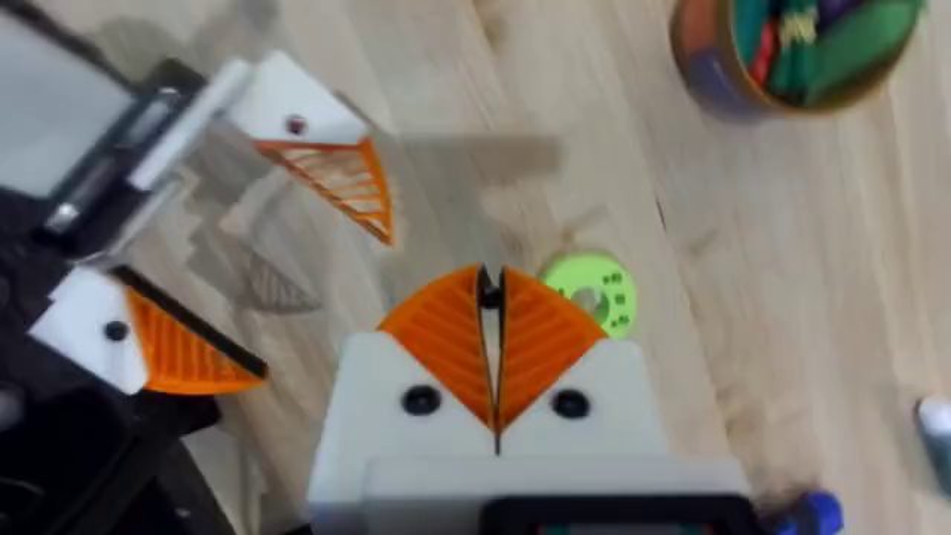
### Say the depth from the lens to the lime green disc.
456 mm

